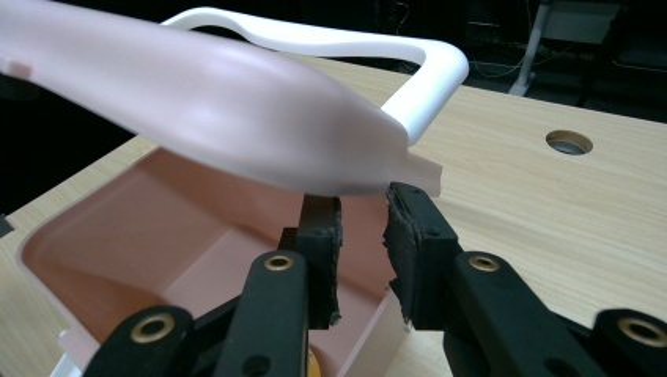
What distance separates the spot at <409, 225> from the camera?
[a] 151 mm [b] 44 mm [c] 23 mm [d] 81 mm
d
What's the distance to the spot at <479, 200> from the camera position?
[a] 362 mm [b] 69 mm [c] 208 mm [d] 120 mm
a
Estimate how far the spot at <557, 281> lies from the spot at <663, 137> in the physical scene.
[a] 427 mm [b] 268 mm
b
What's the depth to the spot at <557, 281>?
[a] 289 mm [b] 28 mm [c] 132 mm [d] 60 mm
a
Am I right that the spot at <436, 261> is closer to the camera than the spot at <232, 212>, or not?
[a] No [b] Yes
b
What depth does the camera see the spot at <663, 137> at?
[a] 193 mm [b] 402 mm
b
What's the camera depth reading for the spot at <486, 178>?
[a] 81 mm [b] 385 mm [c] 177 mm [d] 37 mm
b
